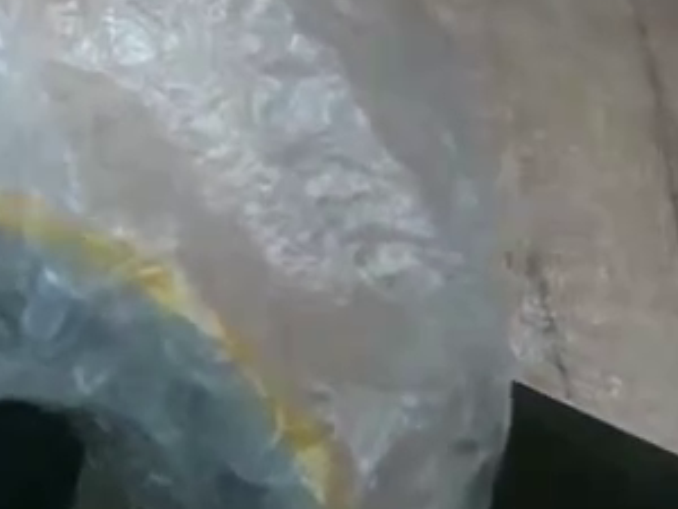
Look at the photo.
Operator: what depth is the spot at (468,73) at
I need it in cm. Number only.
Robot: 19
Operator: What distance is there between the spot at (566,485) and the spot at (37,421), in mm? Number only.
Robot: 58
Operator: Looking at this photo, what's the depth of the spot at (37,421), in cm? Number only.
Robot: 8
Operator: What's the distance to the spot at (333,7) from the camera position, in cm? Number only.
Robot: 18
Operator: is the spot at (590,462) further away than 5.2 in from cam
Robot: No.
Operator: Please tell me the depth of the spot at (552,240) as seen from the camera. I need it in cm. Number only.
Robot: 19
